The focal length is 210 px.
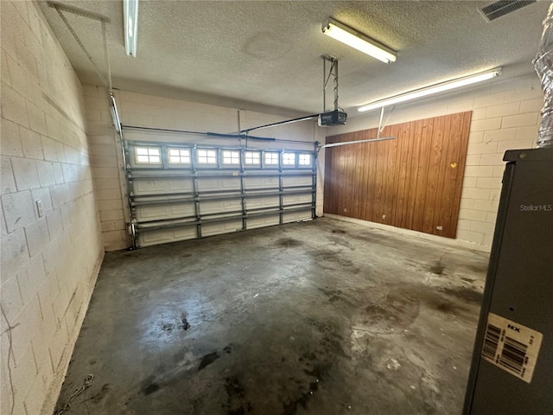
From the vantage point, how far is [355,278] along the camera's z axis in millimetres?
2949

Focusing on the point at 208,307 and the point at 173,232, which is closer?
the point at 208,307

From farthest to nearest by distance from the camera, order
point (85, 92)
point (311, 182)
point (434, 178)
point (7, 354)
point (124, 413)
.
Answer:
point (311, 182), point (434, 178), point (85, 92), point (124, 413), point (7, 354)

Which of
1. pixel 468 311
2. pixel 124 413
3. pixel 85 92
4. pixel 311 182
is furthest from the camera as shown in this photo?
pixel 311 182

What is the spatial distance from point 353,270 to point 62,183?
3611 millimetres

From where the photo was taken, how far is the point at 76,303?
2041 millimetres

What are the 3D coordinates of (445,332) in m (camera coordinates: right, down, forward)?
(1.55, 1.15, 1.97)

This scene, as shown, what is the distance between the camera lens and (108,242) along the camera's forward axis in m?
4.05

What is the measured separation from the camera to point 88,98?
12.1ft

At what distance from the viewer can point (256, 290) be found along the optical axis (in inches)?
105

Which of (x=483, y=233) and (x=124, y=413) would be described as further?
(x=483, y=233)

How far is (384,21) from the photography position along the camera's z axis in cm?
218

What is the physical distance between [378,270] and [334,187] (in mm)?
3850

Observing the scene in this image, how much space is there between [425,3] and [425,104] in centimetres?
321

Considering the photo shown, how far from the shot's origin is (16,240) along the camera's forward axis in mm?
1191

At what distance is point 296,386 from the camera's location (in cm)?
146

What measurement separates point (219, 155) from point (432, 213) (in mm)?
4877

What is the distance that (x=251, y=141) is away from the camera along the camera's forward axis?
5457 millimetres

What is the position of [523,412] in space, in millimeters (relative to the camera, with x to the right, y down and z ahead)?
(882, 734, 768)

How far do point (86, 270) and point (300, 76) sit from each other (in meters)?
4.04

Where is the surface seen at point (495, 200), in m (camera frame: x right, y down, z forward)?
(3.84, -0.13, 3.77)

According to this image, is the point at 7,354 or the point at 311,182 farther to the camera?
the point at 311,182

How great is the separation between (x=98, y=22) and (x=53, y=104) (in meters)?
0.97
